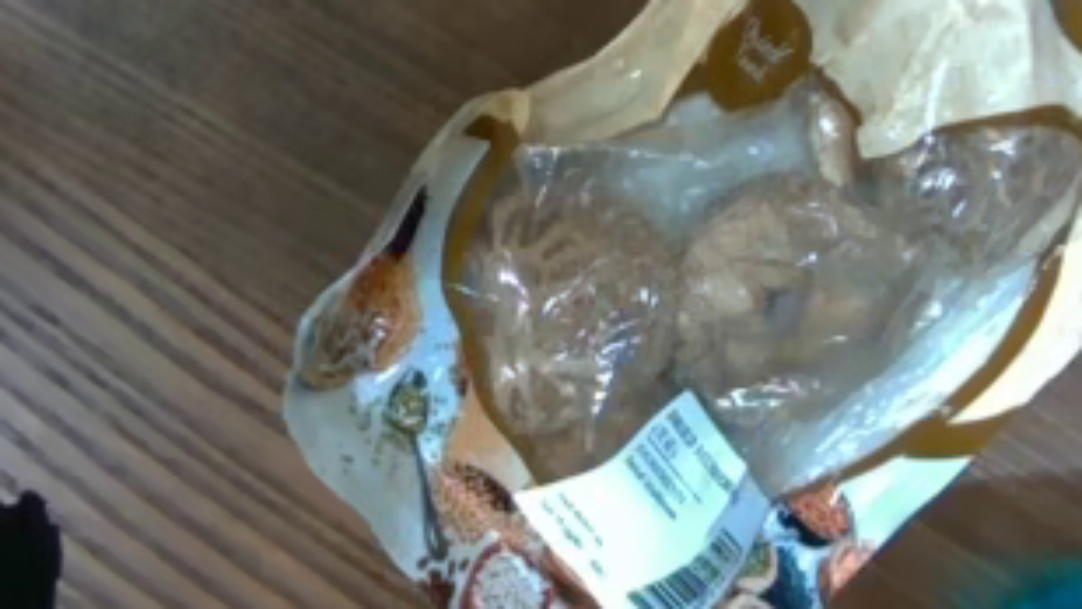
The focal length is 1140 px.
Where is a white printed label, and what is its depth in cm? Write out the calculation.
Position in the image: (653, 523)
Edge pixels: (583, 576), (741, 460)
Span in pixels = sqrt((741 - 583)**2 + (576 - 460)**2) = 196 px
Physical span ~ 3.7 cm
Distance = focal length * physical span / span in pixels = 1140 * 3.7 / 196 = 21.5 cm
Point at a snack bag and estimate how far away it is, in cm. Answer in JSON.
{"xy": [761, 246], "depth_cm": 19.9}
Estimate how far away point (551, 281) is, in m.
0.191
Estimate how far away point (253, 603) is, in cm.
22.4
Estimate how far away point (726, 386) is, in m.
0.205
